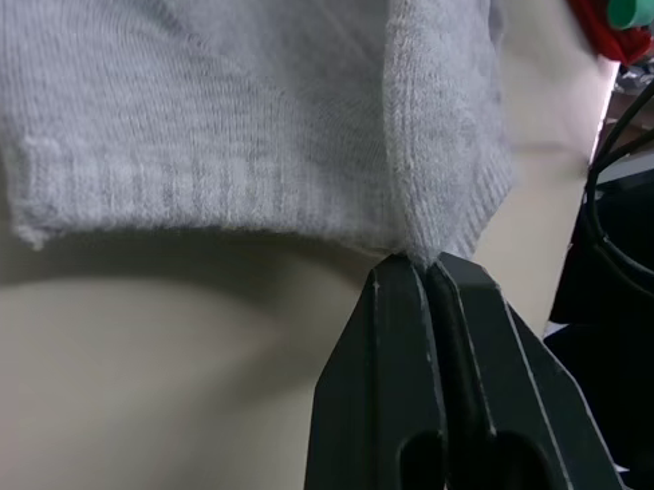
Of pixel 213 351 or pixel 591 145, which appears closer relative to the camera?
pixel 213 351

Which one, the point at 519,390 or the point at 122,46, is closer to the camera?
the point at 519,390

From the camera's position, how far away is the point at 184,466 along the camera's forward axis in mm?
92

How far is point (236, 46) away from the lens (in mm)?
109

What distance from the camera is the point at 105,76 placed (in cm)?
8.9

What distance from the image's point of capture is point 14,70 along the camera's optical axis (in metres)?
0.078

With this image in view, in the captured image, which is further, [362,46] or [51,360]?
[362,46]

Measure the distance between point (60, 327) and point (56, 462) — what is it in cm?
2.0

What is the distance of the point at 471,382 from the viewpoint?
0.204 feet

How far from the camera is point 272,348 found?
4.15 inches

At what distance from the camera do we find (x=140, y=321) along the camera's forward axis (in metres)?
0.092

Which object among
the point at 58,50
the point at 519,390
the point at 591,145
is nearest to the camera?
the point at 519,390

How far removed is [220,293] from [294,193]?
2.3cm

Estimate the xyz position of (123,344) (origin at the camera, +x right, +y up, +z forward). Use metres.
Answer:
(-0.033, -0.016, 0.090)

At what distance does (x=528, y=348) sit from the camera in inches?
2.65

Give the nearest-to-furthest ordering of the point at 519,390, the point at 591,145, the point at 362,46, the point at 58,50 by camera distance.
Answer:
the point at 519,390 → the point at 58,50 → the point at 362,46 → the point at 591,145

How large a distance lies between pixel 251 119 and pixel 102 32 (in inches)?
1.15

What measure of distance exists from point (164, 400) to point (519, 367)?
0.196 feet

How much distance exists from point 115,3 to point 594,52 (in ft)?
1.098

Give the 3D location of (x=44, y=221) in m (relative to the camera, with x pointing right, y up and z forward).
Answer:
(-0.040, 0.003, 0.076)

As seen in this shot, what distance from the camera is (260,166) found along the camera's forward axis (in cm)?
9.9

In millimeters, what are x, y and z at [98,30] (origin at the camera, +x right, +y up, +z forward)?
(-39, 37, 91)

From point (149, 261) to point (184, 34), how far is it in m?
0.044
